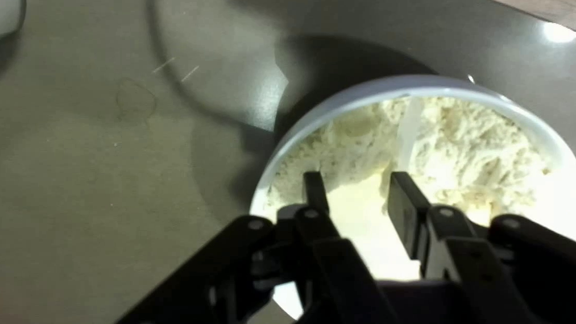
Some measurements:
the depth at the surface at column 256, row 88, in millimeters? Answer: Roughly 231 mm
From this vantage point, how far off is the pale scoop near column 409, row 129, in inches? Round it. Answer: Roughly 7 in
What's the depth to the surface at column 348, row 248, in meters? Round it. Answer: Roughly 0.10 m
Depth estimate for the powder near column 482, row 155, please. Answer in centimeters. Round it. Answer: Roughly 17 cm
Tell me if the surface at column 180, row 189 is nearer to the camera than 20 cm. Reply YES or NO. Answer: NO
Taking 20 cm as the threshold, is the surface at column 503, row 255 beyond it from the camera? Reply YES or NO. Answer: NO
